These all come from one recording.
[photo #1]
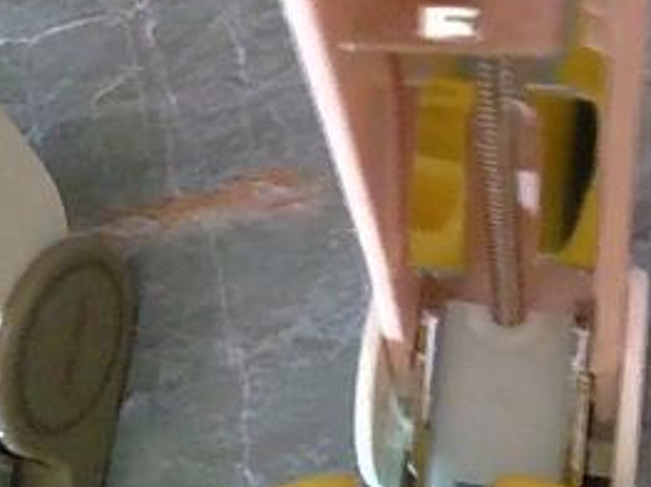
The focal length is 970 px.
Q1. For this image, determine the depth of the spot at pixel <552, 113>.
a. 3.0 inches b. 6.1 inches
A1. a. 3.0 inches

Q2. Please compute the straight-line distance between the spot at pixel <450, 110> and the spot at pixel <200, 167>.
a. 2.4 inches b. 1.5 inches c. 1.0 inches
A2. a. 2.4 inches

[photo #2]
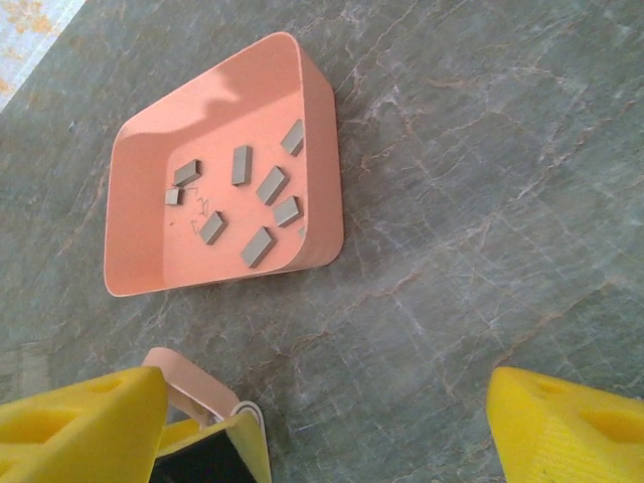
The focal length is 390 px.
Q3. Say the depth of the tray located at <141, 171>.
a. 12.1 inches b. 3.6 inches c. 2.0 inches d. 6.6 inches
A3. a. 12.1 inches

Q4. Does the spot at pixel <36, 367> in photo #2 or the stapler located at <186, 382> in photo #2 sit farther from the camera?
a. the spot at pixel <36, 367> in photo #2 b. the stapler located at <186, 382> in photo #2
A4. a. the spot at pixel <36, 367> in photo #2

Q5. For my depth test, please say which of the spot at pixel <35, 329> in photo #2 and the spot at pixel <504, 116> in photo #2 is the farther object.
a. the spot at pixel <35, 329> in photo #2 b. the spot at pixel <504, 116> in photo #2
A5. a. the spot at pixel <35, 329> in photo #2

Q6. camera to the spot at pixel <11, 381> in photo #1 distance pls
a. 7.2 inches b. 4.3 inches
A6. b. 4.3 inches

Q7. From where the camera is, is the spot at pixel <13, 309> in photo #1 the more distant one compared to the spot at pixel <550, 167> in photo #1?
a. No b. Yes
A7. b. Yes

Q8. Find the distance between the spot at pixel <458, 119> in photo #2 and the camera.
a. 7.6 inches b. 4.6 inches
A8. a. 7.6 inches

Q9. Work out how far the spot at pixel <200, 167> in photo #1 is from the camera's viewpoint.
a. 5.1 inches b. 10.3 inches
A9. a. 5.1 inches

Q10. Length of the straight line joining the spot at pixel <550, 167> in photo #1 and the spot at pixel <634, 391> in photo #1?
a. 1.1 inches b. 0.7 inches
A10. a. 1.1 inches

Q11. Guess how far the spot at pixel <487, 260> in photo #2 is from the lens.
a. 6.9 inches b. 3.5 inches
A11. a. 6.9 inches

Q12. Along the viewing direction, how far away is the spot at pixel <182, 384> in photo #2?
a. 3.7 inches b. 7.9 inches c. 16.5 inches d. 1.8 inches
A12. b. 7.9 inches

